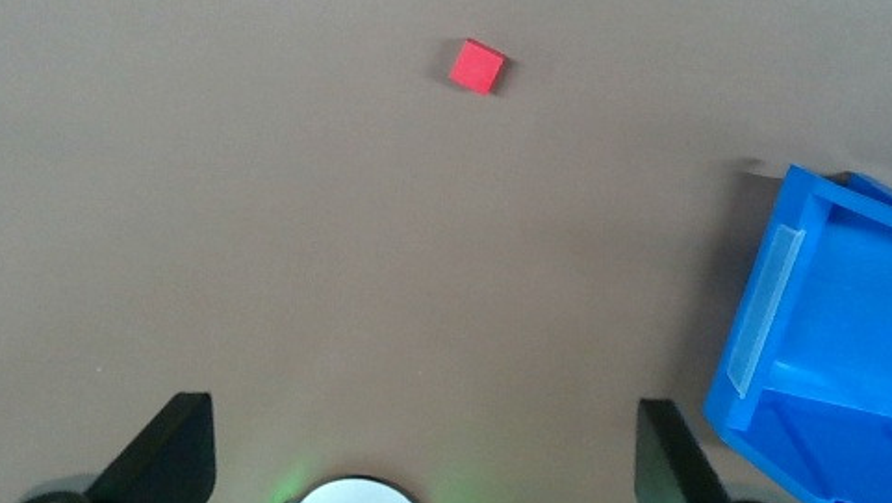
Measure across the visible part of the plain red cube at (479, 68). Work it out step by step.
Physical size ~ 3.8 cm
Opposite edges: (457, 57), (497, 77)
Size in the image = sqrt((497 - 457)**2 + (77 - 57)**2) = 45 px
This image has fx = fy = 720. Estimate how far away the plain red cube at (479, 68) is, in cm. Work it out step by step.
Distance = focal length * physical size / size in the image = 720 * 3.8 / 45 = 60.8 cm
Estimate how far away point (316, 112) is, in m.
0.655
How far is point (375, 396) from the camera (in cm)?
72.0
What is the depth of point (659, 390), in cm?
69.6
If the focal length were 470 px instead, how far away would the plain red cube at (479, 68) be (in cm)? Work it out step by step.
Distance = focal length * physical size / size in the image = 470 * 3.8 / 45 = 39.7 cm
